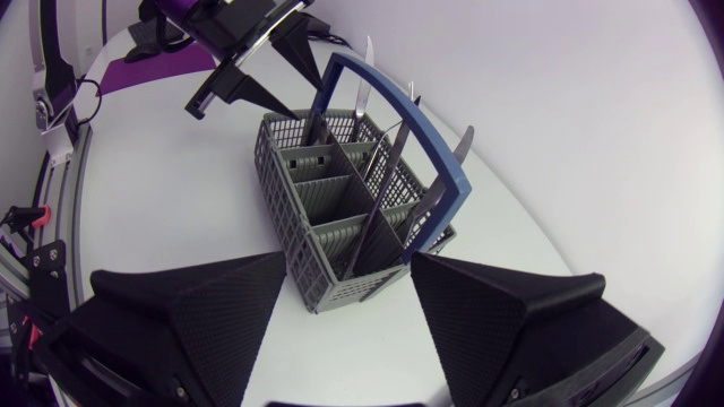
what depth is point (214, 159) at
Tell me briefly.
Somewhere near 36.8 centimeters.
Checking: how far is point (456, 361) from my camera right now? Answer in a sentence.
It's roughly 6.5 centimeters from the lens.
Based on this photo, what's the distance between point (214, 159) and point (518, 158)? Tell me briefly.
Roughly 70.1 centimeters.
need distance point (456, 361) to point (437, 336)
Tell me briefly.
1.6 centimeters
